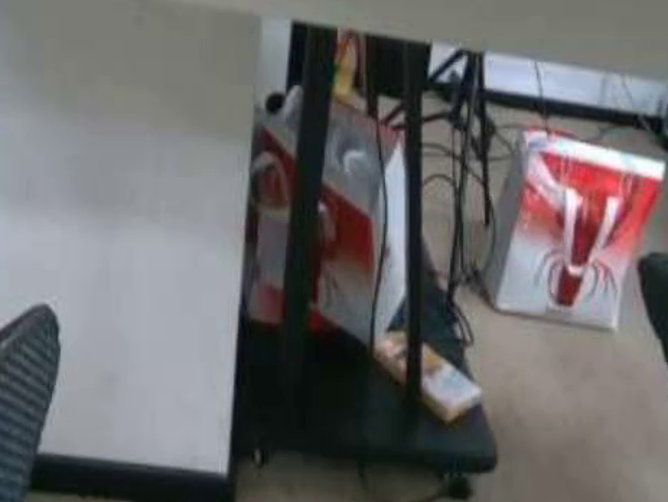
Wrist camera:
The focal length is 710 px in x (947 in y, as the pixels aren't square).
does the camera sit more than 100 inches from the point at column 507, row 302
No.
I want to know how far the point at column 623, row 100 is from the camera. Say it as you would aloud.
One hundred eighteen inches.
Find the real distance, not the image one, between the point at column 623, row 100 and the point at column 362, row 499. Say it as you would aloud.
Ninety-three inches.
